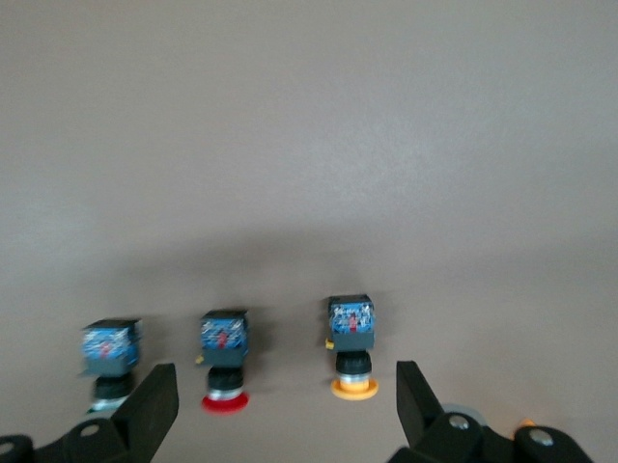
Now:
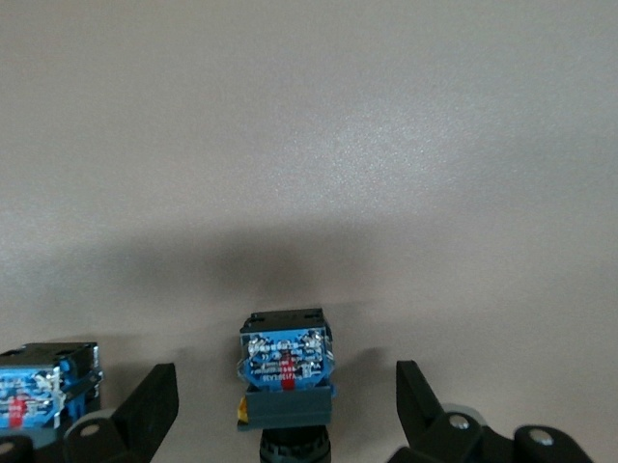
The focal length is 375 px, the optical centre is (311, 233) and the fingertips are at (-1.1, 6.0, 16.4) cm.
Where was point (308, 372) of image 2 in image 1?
[363, 324]
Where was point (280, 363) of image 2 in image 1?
[350, 319]
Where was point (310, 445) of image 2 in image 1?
[362, 360]
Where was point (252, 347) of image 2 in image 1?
[336, 312]
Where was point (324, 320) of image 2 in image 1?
[369, 299]
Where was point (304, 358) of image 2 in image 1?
[361, 317]
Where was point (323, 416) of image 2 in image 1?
[369, 345]
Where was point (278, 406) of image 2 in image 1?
[348, 340]
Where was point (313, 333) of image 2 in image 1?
[365, 305]
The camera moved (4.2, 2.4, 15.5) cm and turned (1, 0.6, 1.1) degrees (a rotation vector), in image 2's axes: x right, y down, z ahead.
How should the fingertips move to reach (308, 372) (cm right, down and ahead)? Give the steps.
Same point in image 1: (363, 324)
Lens distortion: small
Without the rotation = (363, 324) rotated by (-1, -0.6, -1.1) degrees = (361, 330)
Shift in x = 361 − 308 = 53 px
Pixels from centre = 361 − 311 = 50 px
Depth = (focal length × move right − pixels from centre × move ahead) / shift = (375 × 4.2 − 50 × 15.5) / 53 = (1575 − 775) / 53 = 800 / 53 = 15.1 cm
Right of the camera = (x − centre x) × depth / focal length = (308 − 311) × 15.1 / 375 = -0.1 cm
Down from the camera = (y − centre y) × depth / focal length = (372 − 233) × 15.1 / 375 = 5.6 cm
From the fingertips = (right, down, depth) − fingertips = (-0.1, 5.6, 15.1) − (-1.1, 6.0, 16.4) = (1.0, -0.4, -1.3) cm
Is that point where the fingertips would close? yes
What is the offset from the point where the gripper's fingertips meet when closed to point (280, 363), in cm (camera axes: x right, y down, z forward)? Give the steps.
Same point in image 1: (350, 319)
Lens distortion: small
Without the rotation = (350, 319) rotated by (-1, -0.6, -1.1) degrees = (348, 325)
Shift in x = 348 − 280 = 68 px
Pixels from centre = 348 − 311 = 37 px
Depth = (focal length × move right − pixels from centre × move ahead) / shift = (375 × 4.2 − 37 × 15.5) / 68 = (1575 − 573.5) / 68 = 1001.5 / 68 = 14.7 cm
Right of the camera = (x − centre x) × depth / focal length = (280 − 311) × 14.7 / 375 = -1.2 cm
Down from the camera = (y − centre y) × depth / focal length = (363 − 233) × 14.7 / 375 = 5.1 cm
From the fingertips = (right, down, depth) − fingertips = (-1.2, 5.1, 14.7) − (-1.1, 6.0, 16.4) = (-0.1, -0.9, -1.7) cm
Is that point where the fingertips would close? yes
